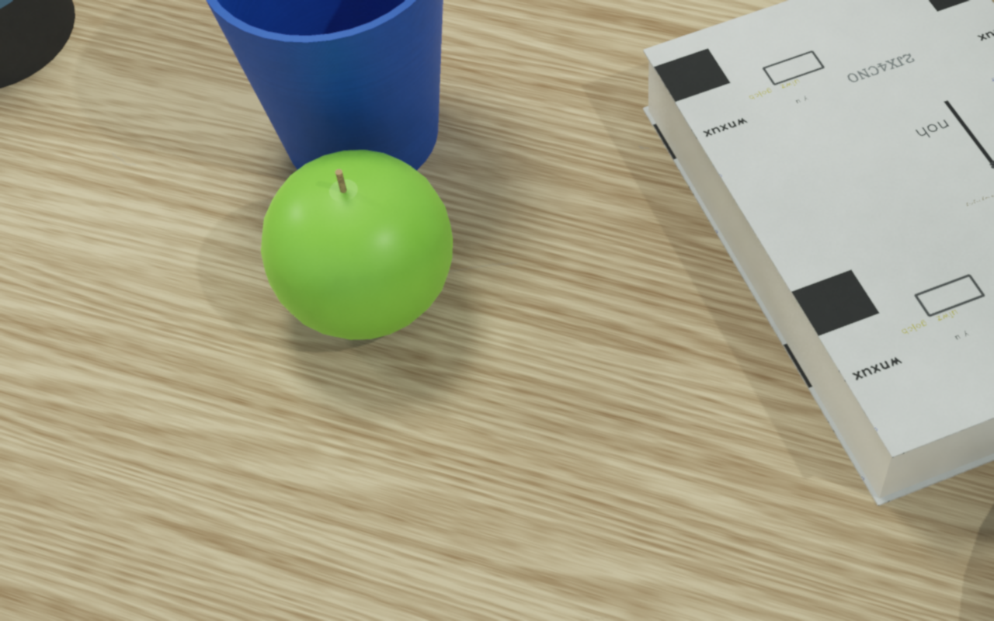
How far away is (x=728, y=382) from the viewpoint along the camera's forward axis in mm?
544

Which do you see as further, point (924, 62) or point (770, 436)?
point (924, 62)

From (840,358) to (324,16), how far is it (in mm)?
251

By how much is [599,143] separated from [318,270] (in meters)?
0.147

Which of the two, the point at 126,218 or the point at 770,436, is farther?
the point at 126,218

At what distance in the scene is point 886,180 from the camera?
1.790 ft

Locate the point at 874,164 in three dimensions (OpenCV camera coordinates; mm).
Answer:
(137, -53, 550)

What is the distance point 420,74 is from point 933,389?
0.707 ft

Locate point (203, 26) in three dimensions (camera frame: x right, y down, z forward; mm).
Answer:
(-129, -125, 665)

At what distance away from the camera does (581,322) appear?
0.564m

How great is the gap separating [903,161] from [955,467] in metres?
0.113

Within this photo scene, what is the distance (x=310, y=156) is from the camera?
58.8 cm

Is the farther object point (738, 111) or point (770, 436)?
point (738, 111)

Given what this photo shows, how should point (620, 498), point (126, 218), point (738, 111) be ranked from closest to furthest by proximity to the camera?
point (620, 498), point (738, 111), point (126, 218)

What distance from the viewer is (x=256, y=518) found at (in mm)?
528

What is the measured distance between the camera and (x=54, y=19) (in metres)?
0.653

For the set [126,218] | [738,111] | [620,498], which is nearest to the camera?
[620,498]

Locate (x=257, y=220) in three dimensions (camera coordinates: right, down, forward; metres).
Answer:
(-0.095, -0.036, 0.602)

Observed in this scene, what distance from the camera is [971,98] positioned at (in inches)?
22.21

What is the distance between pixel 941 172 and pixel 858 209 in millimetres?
35

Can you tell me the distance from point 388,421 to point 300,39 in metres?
0.138

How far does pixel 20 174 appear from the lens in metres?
0.625

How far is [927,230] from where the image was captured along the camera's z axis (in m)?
0.532
